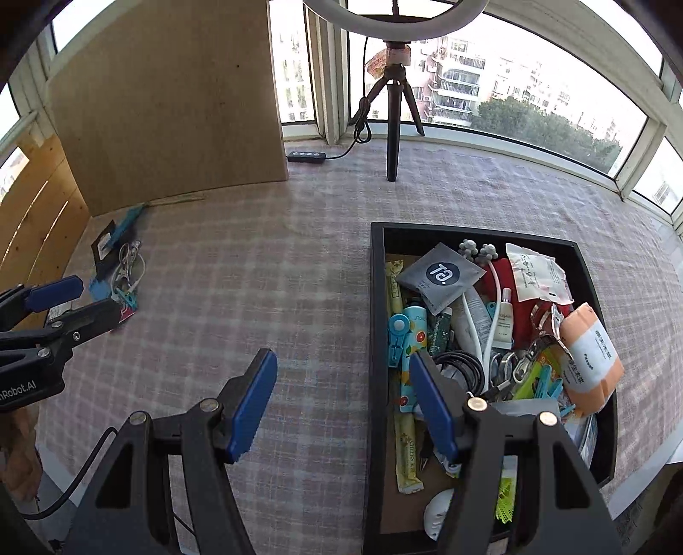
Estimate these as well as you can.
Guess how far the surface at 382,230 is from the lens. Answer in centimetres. 28.7 cm.
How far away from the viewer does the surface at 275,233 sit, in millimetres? 351 mm.
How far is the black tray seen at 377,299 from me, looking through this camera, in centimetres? 24.7 cm.
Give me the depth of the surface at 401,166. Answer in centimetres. 41.8 cm.
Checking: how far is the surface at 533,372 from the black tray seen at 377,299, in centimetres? 17.4 cm.
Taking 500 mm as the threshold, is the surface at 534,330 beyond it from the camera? No.
